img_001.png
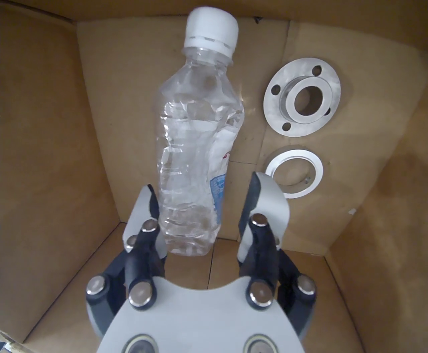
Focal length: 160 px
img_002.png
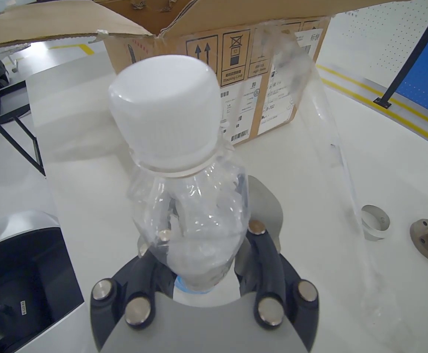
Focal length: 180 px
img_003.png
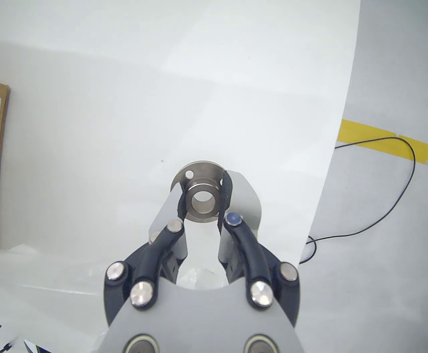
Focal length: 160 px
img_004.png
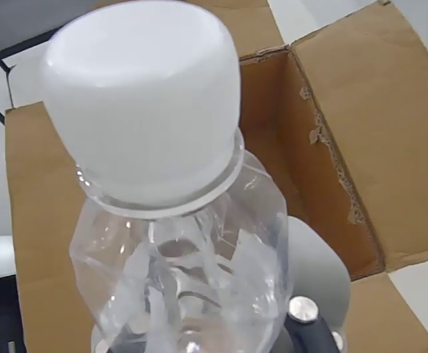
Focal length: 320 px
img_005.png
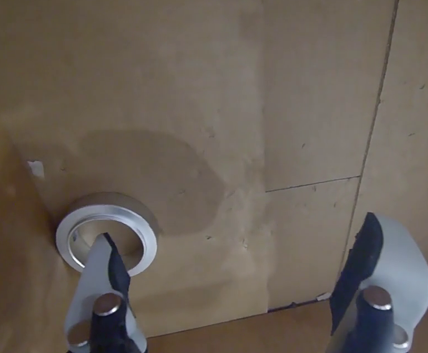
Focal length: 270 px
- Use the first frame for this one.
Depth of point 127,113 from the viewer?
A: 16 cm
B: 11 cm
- A
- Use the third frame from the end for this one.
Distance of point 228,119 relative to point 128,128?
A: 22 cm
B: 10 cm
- B
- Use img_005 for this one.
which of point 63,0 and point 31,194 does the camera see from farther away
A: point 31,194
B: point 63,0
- A
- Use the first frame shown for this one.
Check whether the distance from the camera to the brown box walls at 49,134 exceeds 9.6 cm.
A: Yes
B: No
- A
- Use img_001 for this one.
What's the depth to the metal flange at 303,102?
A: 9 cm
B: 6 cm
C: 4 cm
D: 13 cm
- D
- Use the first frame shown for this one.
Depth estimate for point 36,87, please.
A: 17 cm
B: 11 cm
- B
